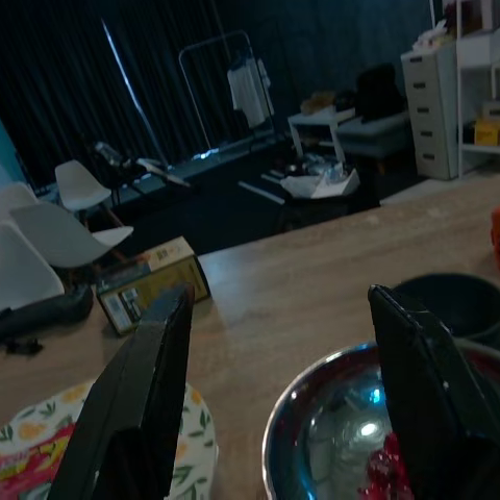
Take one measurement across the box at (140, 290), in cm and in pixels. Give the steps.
Physical size: about 13.1 cm
Opposite edges: (103, 307), (199, 264)
Size in the image = sqrt((199 - 103)^2 + (307 - 264)^2) = 105 px
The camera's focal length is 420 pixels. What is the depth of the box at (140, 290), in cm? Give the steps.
Depth = focal length * physical size / size in the image = 420 * 13.1 / 105 = 52.4 cm
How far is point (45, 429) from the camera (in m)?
0.349
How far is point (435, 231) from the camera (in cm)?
53.4
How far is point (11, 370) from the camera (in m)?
0.547
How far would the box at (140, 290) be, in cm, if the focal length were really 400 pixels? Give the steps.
Depth = focal length * physical size / size in the image = 400 * 13.1 / 105 = 49.9 cm
